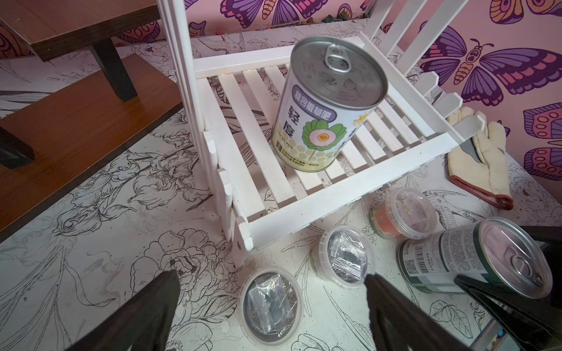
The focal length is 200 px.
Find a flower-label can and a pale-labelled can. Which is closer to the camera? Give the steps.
Flower-label can: pixel (336, 84), depth ≈ 13.8 cm
Pale-labelled can: pixel (488, 250), depth ≈ 20.7 cm
Depths: 13.8 < 20.7
Answer: flower-label can
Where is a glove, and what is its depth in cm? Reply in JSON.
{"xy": [477, 158], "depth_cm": 43.2}
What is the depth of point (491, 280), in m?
0.20
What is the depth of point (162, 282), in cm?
8.5
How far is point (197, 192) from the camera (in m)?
0.30
